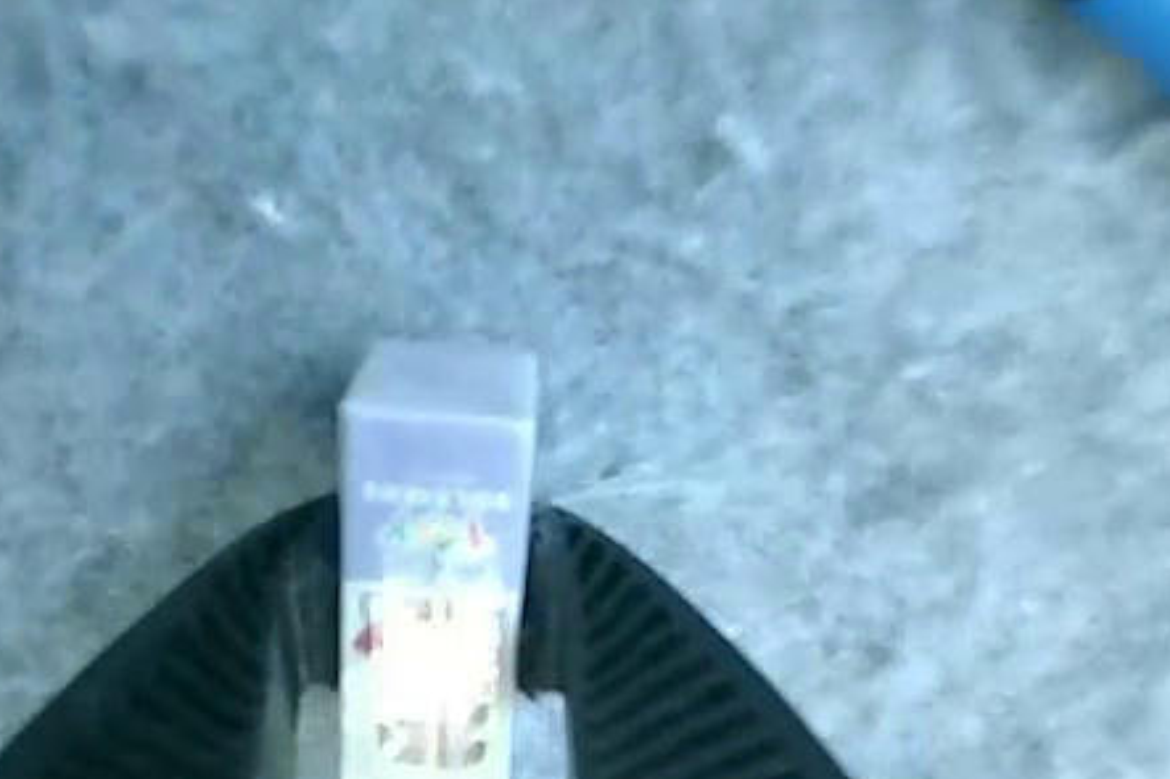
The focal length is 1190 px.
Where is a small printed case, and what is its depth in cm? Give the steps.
Location: (442, 431)
Edges: (342, 641), (516, 641)
Span in the image = 516 - 342 = 174 px
True span ≈ 1.6 cm
Depth = focal length · true span / span in the image = 1190 · 1.6 / 174 = 10.9 cm
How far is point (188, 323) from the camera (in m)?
0.12
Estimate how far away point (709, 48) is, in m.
0.12
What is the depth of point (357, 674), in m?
0.11
